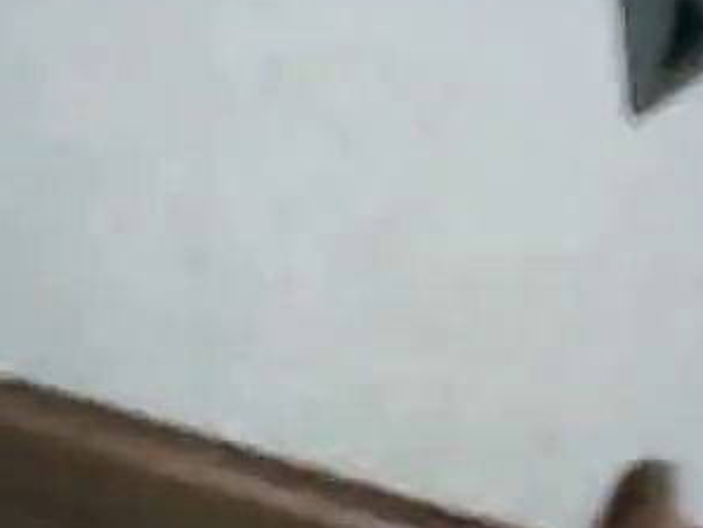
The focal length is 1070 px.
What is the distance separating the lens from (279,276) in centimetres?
17.6

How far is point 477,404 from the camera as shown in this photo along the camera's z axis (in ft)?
0.599

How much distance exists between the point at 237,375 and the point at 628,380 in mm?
65

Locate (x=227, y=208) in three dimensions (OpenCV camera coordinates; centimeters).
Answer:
(-2.0, -0.9, 17.1)

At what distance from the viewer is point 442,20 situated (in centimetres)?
15.0

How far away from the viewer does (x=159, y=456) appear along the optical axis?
16.6cm

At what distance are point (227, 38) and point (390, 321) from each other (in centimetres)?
5.3

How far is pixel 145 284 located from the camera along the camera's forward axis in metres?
0.182

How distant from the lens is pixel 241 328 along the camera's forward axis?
18.3cm

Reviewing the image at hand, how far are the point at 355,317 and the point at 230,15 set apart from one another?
0.053m

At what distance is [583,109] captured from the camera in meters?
0.153

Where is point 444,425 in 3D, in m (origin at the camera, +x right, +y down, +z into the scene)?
(0.016, 0.028, 0.186)

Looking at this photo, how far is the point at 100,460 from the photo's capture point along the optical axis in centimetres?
16.6

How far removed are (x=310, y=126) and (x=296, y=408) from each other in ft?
0.180
